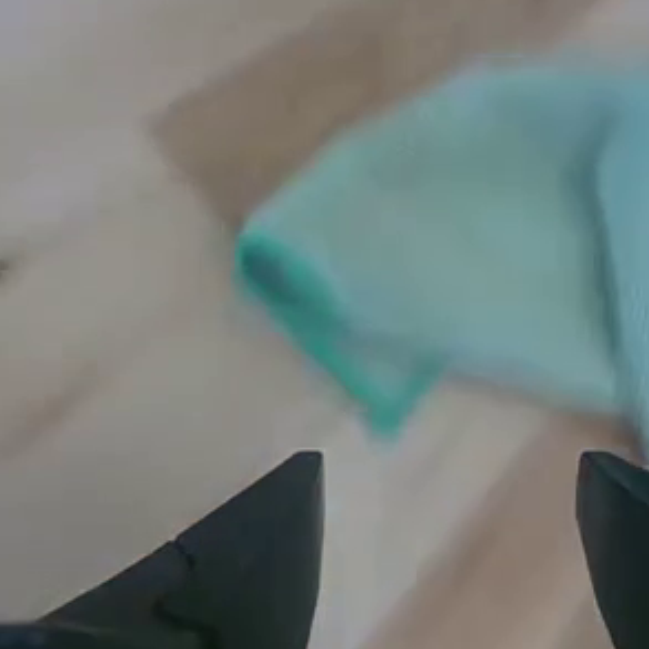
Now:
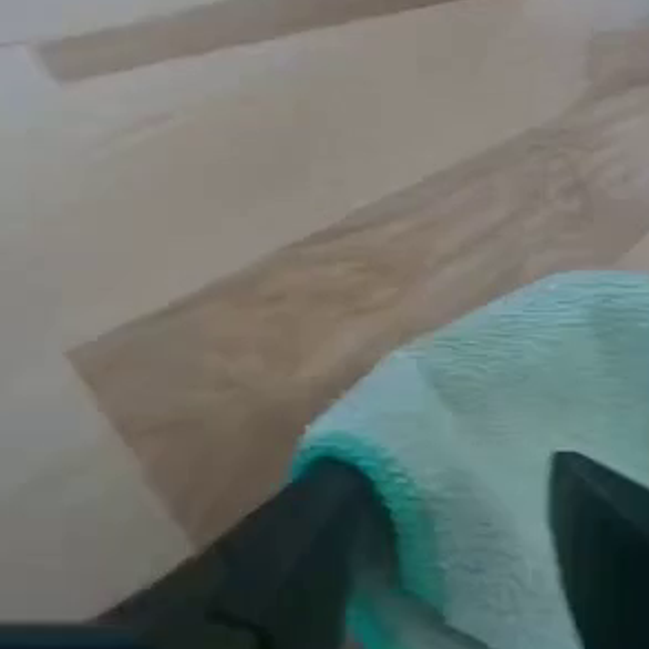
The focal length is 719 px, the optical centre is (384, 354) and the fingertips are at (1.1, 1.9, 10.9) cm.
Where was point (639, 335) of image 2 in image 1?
[532, 114]
